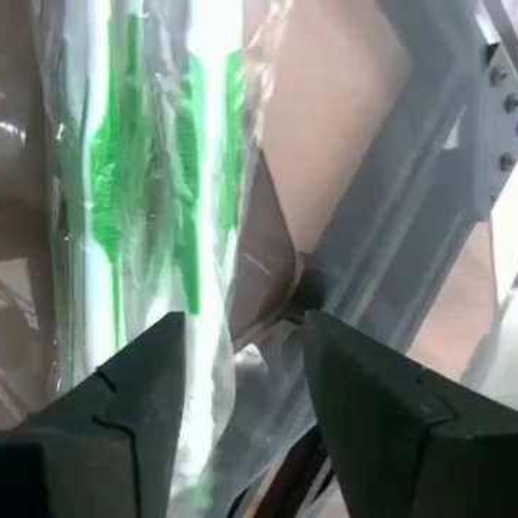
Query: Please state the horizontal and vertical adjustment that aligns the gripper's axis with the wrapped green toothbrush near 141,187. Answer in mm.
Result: The alignment correction needed for the wrapped green toothbrush near 141,187 in the gripper's own frame is 28 millimeters to the left and 31 millimeters up.
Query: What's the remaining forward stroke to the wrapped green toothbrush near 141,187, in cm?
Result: 1.8 centimeters more.
